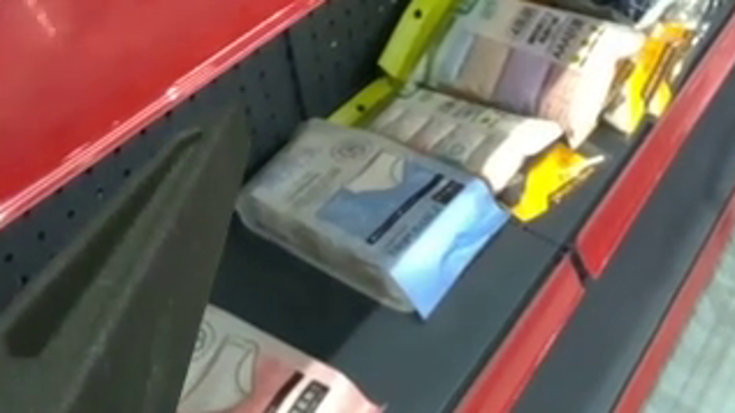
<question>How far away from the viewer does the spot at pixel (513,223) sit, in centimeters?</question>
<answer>about 65.4 centimeters</answer>
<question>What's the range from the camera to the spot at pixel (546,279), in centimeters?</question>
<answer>about 62.0 centimeters</answer>
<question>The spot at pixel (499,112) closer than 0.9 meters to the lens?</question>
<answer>yes</answer>
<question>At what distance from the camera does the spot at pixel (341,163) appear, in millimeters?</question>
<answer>about 674 millimeters</answer>
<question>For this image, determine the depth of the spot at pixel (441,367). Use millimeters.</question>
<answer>about 573 millimeters</answer>
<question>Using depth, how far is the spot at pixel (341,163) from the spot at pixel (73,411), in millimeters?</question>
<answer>about 595 millimeters</answer>
